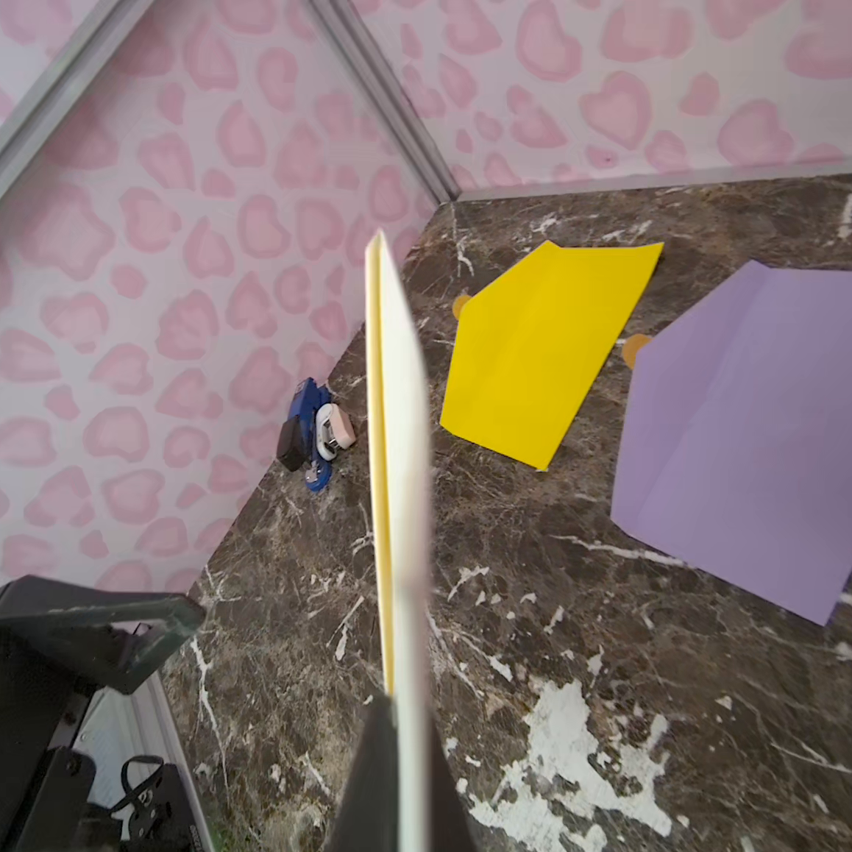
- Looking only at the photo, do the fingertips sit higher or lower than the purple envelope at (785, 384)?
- The fingertips are lower in the photo.
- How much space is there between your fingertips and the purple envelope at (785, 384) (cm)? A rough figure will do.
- Something like 36 centimetres.
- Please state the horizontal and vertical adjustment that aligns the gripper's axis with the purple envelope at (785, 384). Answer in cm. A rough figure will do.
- Go 26 centimetres right and 3 centimetres down.
